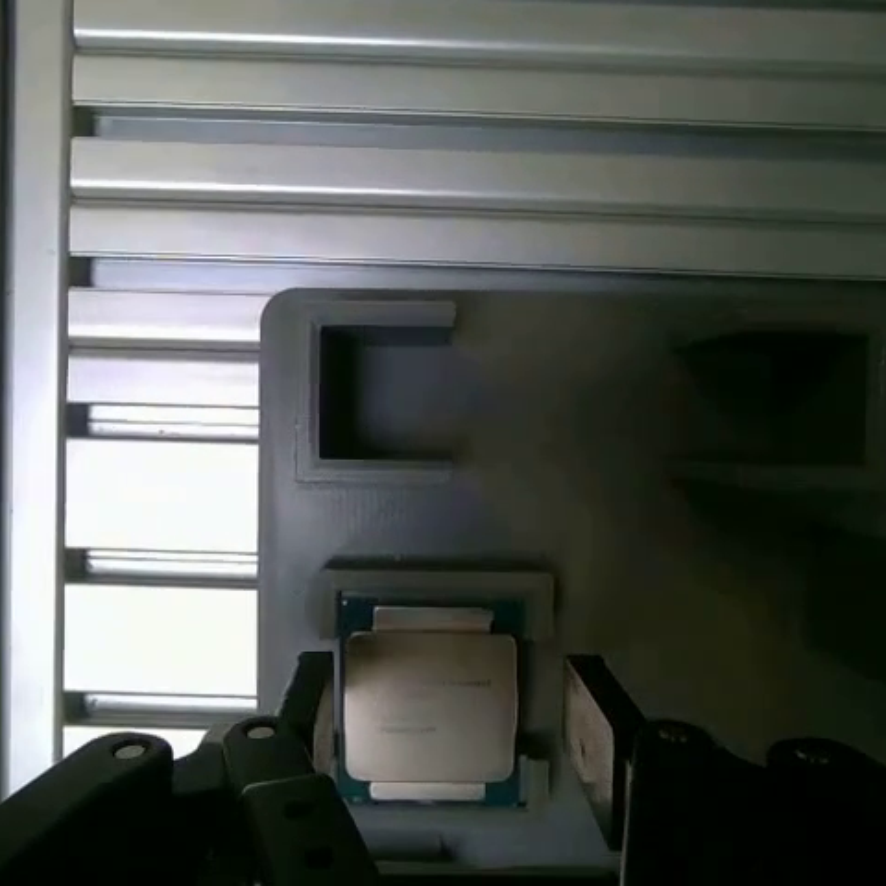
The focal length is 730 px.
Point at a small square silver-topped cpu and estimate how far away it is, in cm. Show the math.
Pixel: (427, 696)
Edge pixels: (344, 706), (517, 706)
Apparent size = 517 - 344 = 173 px
True size: about 4.3 cm
Distance = focal length * true size / apparent size = 730 * 4.3 / 173 = 18.1 cm
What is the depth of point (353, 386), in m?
0.189
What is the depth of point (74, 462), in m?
0.197
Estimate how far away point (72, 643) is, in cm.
19.9
